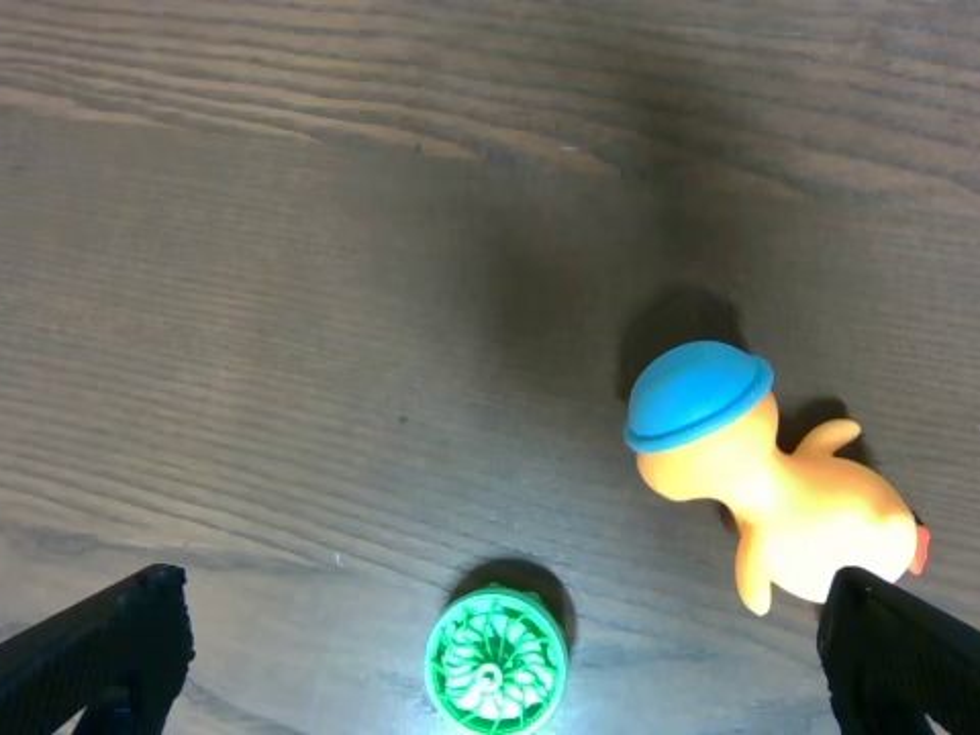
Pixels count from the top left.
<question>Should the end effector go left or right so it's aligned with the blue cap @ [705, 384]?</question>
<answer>right</answer>
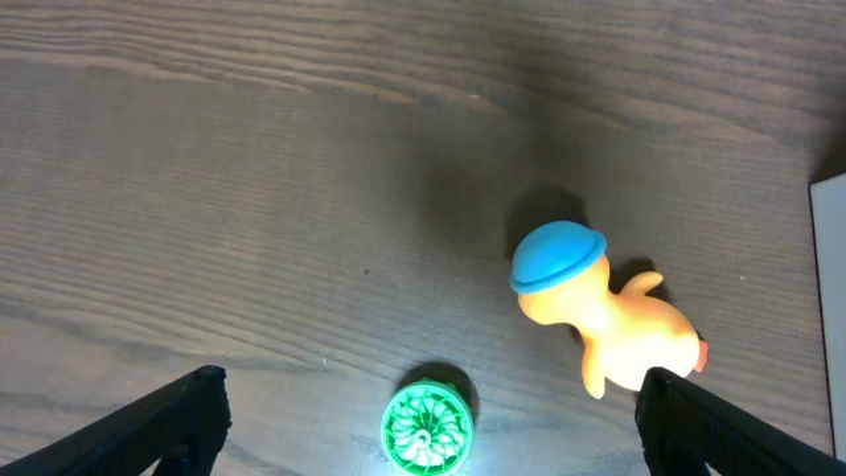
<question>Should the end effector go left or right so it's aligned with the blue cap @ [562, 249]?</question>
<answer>right</answer>
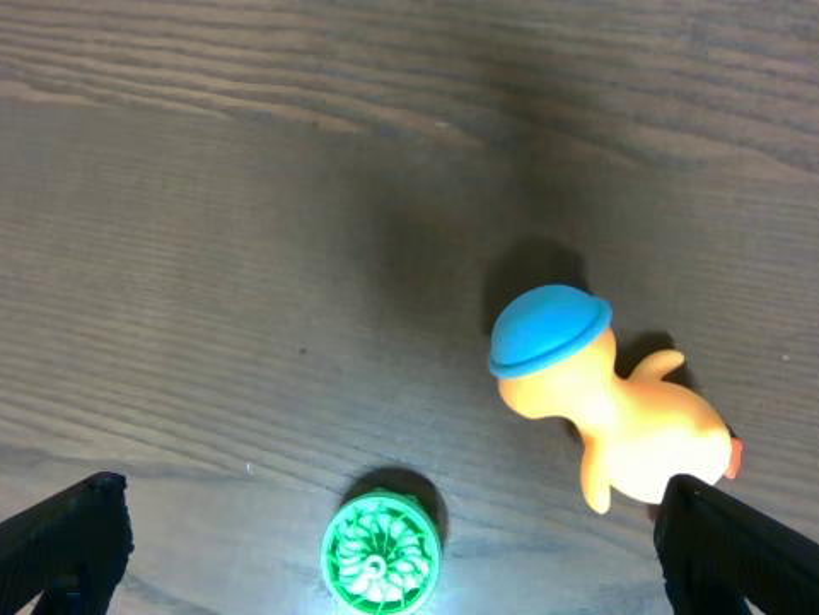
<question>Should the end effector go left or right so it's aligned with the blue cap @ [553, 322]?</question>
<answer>right</answer>
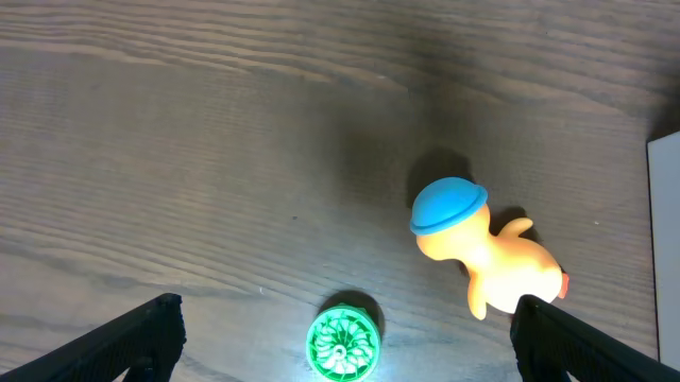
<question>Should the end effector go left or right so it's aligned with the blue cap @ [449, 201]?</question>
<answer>right</answer>
